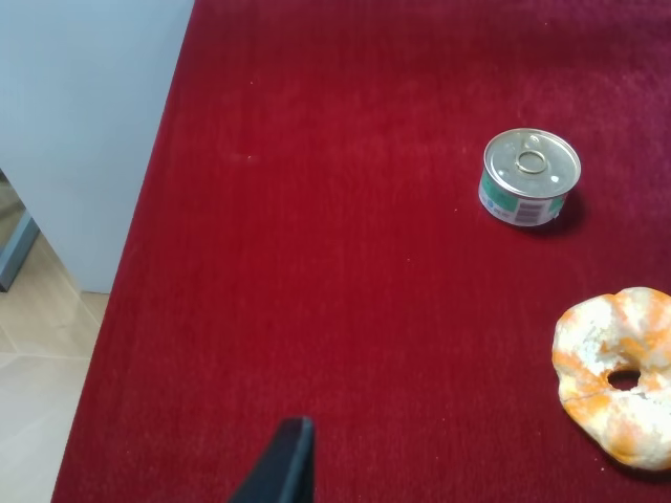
- camera-to-can distance: 17 inches
- the red cloth @ (316, 262) distance to camera: 17 inches
- the surface at (431, 358) z-depth: 15 inches
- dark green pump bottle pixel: no dark green pump bottle visible
